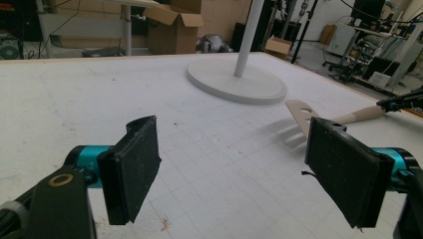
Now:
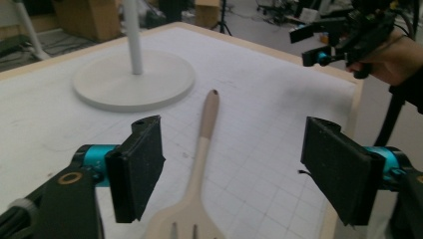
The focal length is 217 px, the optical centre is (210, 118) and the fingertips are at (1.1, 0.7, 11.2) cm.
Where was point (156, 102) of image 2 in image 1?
[256, 98]
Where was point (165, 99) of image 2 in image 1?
[264, 98]
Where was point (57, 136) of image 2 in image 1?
[178, 102]
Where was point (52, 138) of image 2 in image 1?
[174, 102]
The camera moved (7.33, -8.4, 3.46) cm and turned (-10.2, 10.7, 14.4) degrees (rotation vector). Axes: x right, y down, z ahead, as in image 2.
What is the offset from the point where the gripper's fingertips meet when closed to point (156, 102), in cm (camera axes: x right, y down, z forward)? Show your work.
In image 1: (256, 98)
Lens distortion: small
With the camera's turn undone = (256, 98) rotated by (10.2, -10.7, -14.4) degrees = (205, 53)
Disparity in x = 205 - 156 = 49 px
Pixels from centre = 205 - 210 = -5 px
Depth = (focal length * move right - pixels from centre * move ahead) / disparity = (217 * 7.33 - (-5) * 3.46) / 49 = (1590.61 - (-17.3)) / 49 = 1607.91 / 49 = 32.8 cm
Right of the camera = (x - centre x) * depth / focal length = (156 - 210) * 32.8 / 217 = -8.2 cm
Down from the camera = (y - centre y) * depth / focal length = (102 - 118) * 32.8 / 217 = -2.4 cm
From the fingertips = (right, down, depth) - fingertips = (-8.2, -2.4, 32.8) - (1.1, 0.7, 11.2) = (-9.3, -3.1, 21.6) cm
Is that point where the fingertips would close? no
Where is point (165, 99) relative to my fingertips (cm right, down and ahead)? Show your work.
In image 1: (264, 98)
Lens distortion: small
With the camera's turn undone = (264, 98) rotated by (10.2, -10.7, -14.4) degrees = (212, 51)
Disparity in y = 51 - 99 = -48 px
Pixels from centre = 51 - 118 = -67 px
Depth = (focal length * move down - pixels from centre * move ahead) / disparity = (217 * (-8.4) - (-67) * 3.46) / (-48) = (-1822.8 - (-231.82)) / (-48) = -1590.98 / (-48) = 33.1 cm
Right of the camera ~ -7.0 cm
Down from the camera ~ -3.0 cm
From the fingertips = (right, down, depth) - fingertips = (-7.0, -3.0, 33.1) - (1.1, 0.7, 11.2) = (-8.1, -3.7, 21.9) cm
Is that point where the fingertips would close? no
